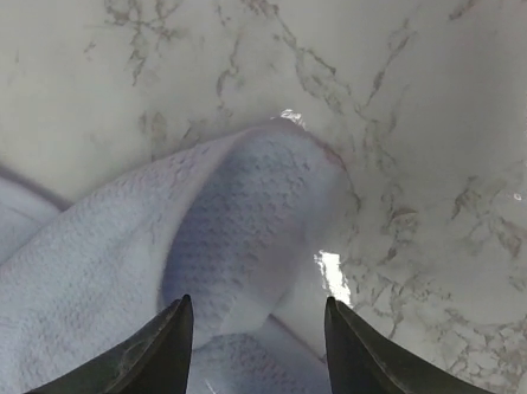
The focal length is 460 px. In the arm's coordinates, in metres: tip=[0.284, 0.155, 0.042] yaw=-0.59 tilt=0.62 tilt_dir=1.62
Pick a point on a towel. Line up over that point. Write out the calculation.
Towel: pixel (219, 221)
Spot straight below the gripper: (284, 279)
Offset right in the image ≈ -0.025 m
Offset up in the image ≈ 0.021 m
Image right, in the arm's axes = (cos(yaw), sin(yaw)) = (cos(-0.59), sin(-0.59)) = (0.831, -0.556)
Image up, in the arm's axes = (-sin(yaw), cos(yaw)) = (0.556, 0.831)
Move = offset right × image right + offset up × image up = -0.025 × (0.831, -0.556) + 0.021 × (0.556, 0.831) = (-0.009, 0.031) m
Goal = tip + move = (0.284, 0.155) + (-0.009, 0.031) = (0.275, 0.186) m
Distance to move = √((-0.009)² + 0.031²) = 0.032 m
Lined up before the move (within 0.02 m)? 0.032 ≥ 0.02, so no
